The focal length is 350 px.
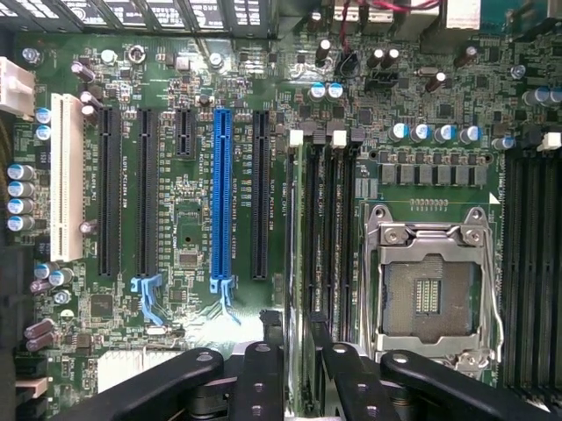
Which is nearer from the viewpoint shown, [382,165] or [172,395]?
[172,395]

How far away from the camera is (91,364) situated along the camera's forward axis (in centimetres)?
19.3

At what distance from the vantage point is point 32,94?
18.5 cm

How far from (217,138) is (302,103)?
52 mm

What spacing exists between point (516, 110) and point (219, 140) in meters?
0.172

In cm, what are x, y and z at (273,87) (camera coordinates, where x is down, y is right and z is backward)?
(-7.2, -0.4, -19.4)

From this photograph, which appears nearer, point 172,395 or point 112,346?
point 172,395

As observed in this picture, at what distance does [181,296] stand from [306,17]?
0.170 m

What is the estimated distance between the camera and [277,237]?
196 millimetres

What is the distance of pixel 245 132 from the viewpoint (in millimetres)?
194

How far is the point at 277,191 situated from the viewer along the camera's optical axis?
0.640 ft

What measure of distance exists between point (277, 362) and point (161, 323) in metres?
0.103

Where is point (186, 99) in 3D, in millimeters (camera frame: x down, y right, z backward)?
(-64, -52, -192)

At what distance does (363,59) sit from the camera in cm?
19.4

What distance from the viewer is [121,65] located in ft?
0.625

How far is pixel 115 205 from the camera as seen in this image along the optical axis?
7.46 inches
